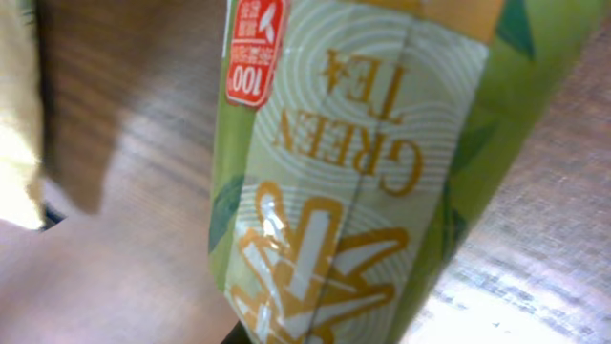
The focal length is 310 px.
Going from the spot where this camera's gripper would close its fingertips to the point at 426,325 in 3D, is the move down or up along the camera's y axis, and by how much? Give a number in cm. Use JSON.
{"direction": "down", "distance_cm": 2.0}

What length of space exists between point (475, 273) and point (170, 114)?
12.4 cm

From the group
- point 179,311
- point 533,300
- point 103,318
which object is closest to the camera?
point 533,300

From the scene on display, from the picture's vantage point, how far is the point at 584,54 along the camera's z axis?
0.074 metres

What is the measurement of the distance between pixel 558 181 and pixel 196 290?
0.147 m

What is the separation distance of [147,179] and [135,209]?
0.066ft

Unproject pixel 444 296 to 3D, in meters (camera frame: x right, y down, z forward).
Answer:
(0.048, 0.043, 0.104)

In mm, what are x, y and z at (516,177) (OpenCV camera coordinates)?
(60, 2, 87)

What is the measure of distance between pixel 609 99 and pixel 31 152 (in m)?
0.203

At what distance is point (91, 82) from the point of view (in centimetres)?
13.3

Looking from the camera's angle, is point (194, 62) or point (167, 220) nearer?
point (194, 62)

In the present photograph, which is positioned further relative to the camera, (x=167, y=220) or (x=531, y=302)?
(x=167, y=220)

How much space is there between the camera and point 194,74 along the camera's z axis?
11.4 cm

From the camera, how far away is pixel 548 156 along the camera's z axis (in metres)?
0.082

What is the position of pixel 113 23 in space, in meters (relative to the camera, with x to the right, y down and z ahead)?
(-0.074, -0.058, 0.120)

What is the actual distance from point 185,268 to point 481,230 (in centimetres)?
12.4

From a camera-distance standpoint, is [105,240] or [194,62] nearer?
[194,62]

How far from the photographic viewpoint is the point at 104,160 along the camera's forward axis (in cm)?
14.4

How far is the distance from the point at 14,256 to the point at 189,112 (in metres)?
0.182

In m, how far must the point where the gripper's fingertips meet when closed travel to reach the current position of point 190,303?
0.084

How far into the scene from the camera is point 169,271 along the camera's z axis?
15.0 centimetres

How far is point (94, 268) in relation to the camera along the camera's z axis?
0.565 ft

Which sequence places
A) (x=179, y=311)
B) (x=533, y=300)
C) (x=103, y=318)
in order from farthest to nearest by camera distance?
(x=103, y=318) > (x=179, y=311) > (x=533, y=300)

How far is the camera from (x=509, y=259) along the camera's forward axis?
0.093 metres

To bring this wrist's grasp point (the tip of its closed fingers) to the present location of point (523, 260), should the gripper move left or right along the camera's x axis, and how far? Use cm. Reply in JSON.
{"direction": "right", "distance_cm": 6.6}

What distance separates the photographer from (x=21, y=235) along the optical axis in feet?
0.621

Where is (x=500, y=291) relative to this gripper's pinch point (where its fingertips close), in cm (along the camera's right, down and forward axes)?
(6.3, 0.3, 0.2)
